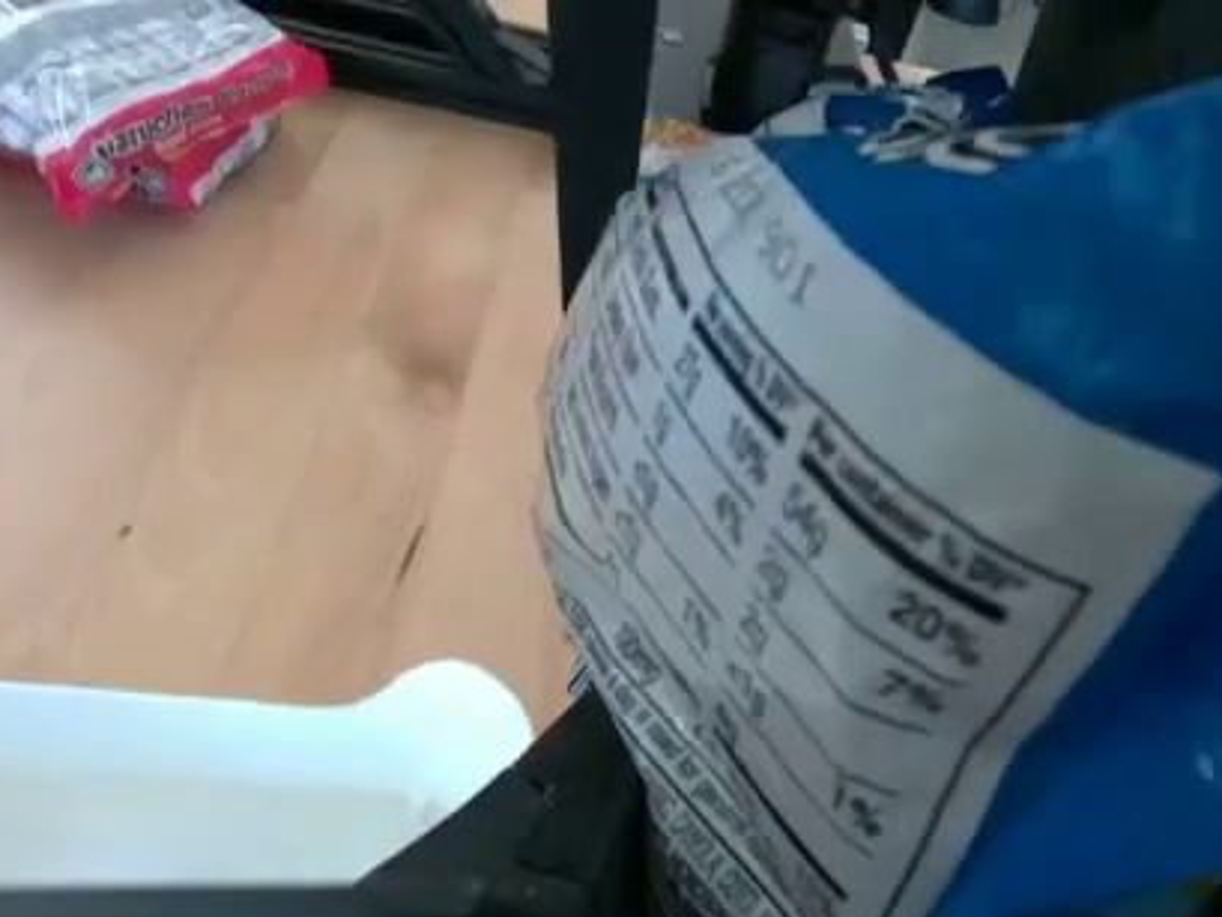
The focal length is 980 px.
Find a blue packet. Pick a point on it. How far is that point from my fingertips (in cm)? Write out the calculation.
Where the fingertips would meet: pixel (778, 705), depth ≈ 10.9 cm
Blue packet: pixel (1044, 539), depth ≈ 5.2 cm
Ahead = object depth − fingertip depth = 5.2 − 10.9 = -5.7 cm
Right of the fingertips ≈ 0.9 cm
Down from the fingertips ≈ -1.9 cm
Distance = √(ahead² + right² + down²) = √((-5.7)² + 0.9² + (-1.9)²) = 6.1 cm
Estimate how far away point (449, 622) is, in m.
0.310
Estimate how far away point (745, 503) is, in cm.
6.4
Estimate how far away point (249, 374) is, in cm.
35.9
